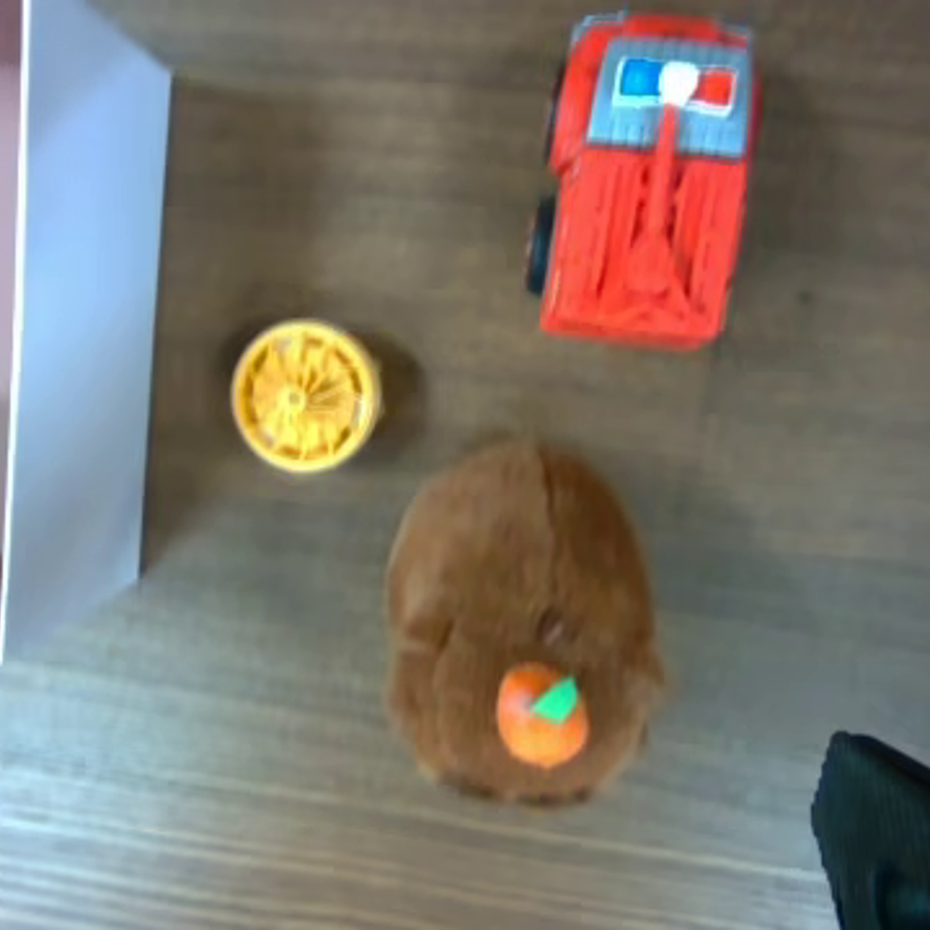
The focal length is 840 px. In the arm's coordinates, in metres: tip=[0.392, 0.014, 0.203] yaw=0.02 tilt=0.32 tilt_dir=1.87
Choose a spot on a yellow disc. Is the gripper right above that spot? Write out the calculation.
Yellow disc: pixel (303, 378)
Going straight down, the gripper lands at: (457, 527)
Error right in the picture ≈ -0.054 m
Error up in the picture ≈ 0.040 m
Picture right, in the arm's axes = (cos(yaw), sin(yaw)) = (cos(0.02), sin(0.02)) = (1.000, 0.020)
Picture up, in the arm's axes = (-sin(yaw), cos(yaw)) = (-0.020, 1.000)
Move = error right × picture right + error up × picture up = -0.054 × (1.000, 0.020) + 0.040 × (-0.020, 1.000) = (-0.055, 0.039) m
New position = tip + move = (0.392, 0.014) + (-0.055, 0.039) = (0.337, 0.053) m
Length of the move = √((-0.055)² + 0.039²) = 0.067 m
Lined up (within 0.02 m)? 0.067 ≥ 0.02, so no
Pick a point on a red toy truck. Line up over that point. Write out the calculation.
Red toy truck: pixel (654, 104)
Going straight down, the gripper lands at: (457, 527)
Error right in the picture ≈ 0.051 m
Error up in the picture ≈ 0.113 m
Picture right, in the arm's axes = (cos(yaw), sin(yaw)) = (cos(0.02), sin(0.02)) = (1.000, 0.020)
Picture up, in the arm's axes = (-sin(yaw), cos(yaw)) = (-0.020, 1.000)
Move = error right × picture right + error up × picture up = 0.051 × (1.000, 0.020) + 0.113 × (-0.020, 1.000) = (0.049, 0.114) m
New position = tip + move = (0.392, 0.014) + (0.049, 0.114) = (0.441, 0.128) m
Length of the move = √(0.049² + 0.114²) = 0.124 m
Lined up before the move (within 0.02 m)? 0.124 ≥ 0.02, so no
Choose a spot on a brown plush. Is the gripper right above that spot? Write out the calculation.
Brown plush: pixel (515, 567)
Going straight down, the gripper lands at: (457, 527)
Error right in the picture ≈ 0.016 m
Error up in the picture ≈ -0.007 m
Picture right, in the arm's axes = (cos(yaw), sin(yaw)) = (cos(0.02), sin(0.02)) = (1.000, 0.020)
Picture up, in the arm's axes = (-sin(yaw), cos(yaw)) = (-0.020, 1.000)
Move = error right × picture right + error up × picture up = 0.016 × (1.000, 0.020) + (-0.007) × (-0.020, 1.000) = (0.016, -0.007) m
New position = tip + move = (0.392, 0.014) + (0.016, -0.007) = (0.408, 0.007) m
Length of the move = √(0.016² + (-0.007)²) = 0.017 m
Lined up (within 0.02 m)? 0.017 < 0.02, so yes
